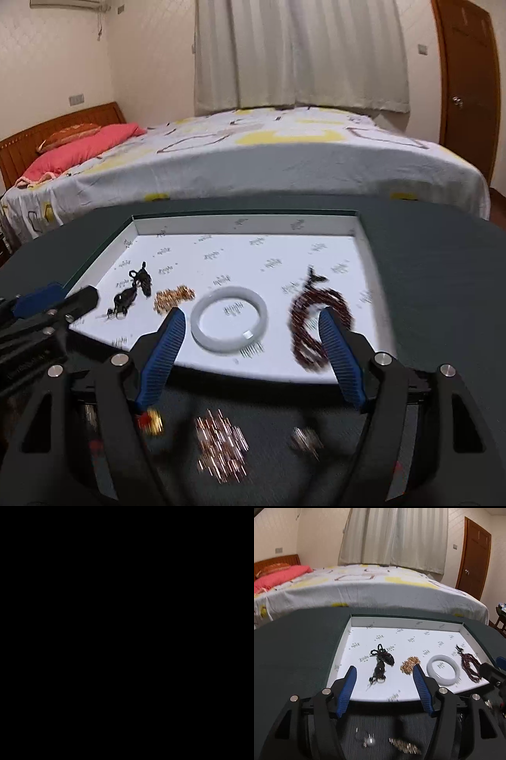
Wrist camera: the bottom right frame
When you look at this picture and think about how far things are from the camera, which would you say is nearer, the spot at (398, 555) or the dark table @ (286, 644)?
The dark table @ (286, 644)

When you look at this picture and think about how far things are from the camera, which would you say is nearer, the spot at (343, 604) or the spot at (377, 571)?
The spot at (343, 604)

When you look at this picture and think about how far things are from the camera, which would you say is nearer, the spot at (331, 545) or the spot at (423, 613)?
The spot at (423, 613)

